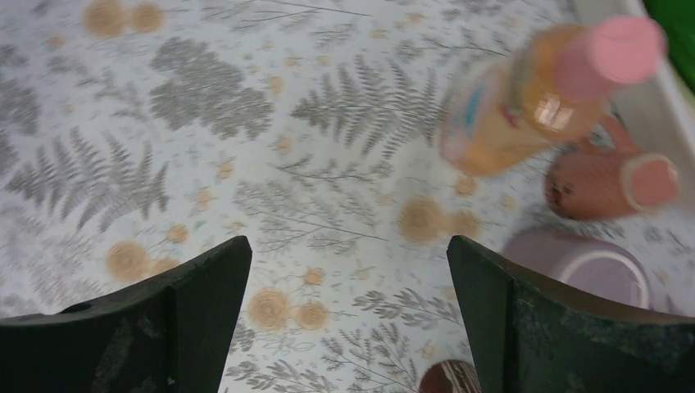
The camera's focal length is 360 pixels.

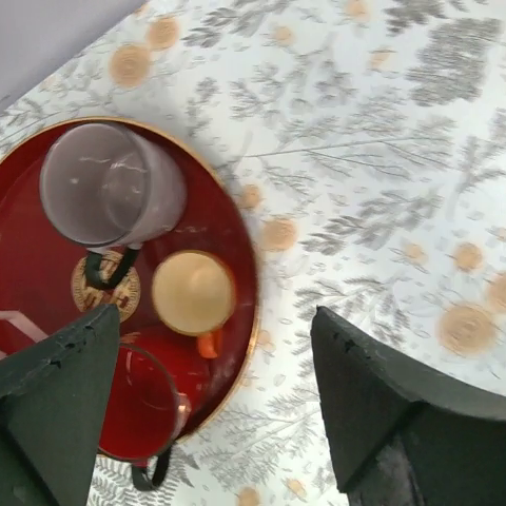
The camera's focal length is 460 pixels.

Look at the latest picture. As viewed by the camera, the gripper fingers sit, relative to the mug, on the right.
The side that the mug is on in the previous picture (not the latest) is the right.
